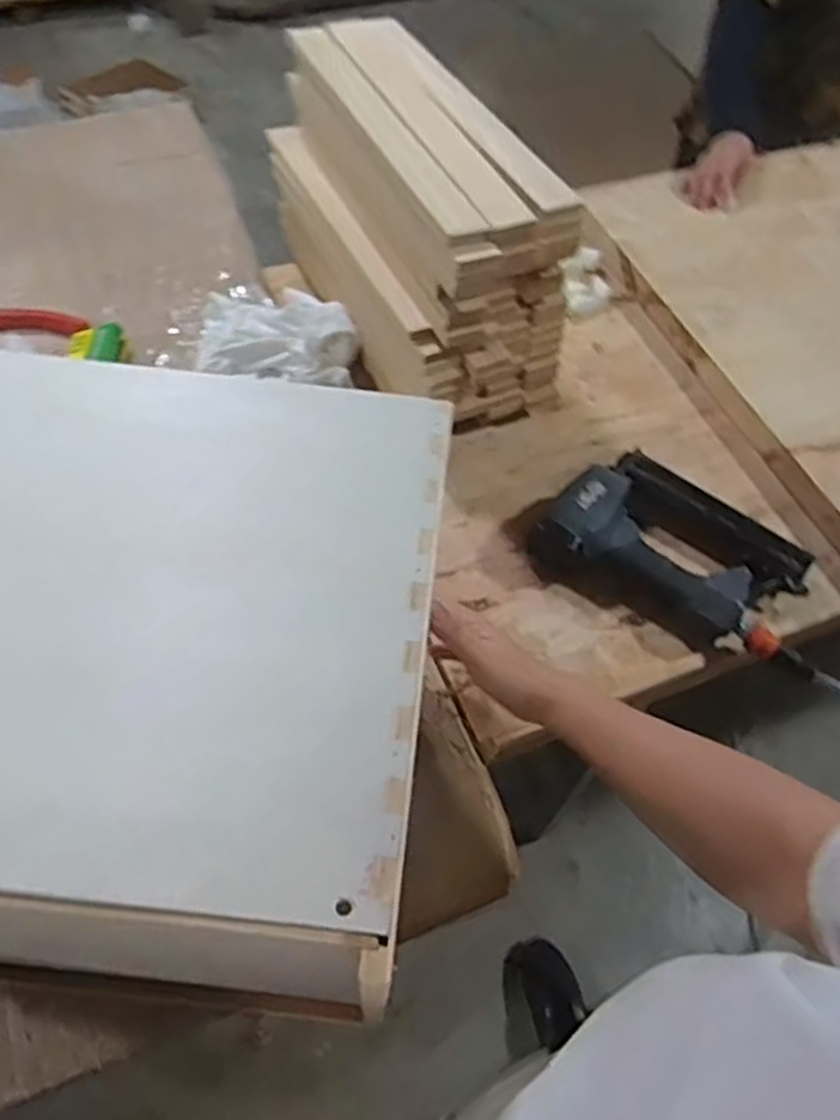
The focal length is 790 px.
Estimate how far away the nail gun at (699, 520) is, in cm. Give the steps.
Edges: (548, 510), (787, 653)
Physical size ≈ 26.8 cm
Size in pixels = √((787 - 548)² + (653 - 510)²) = 279 px
Distance = focal length · physical size / size in pixels = 790 · 26.8 / 279 = 75.9 cm
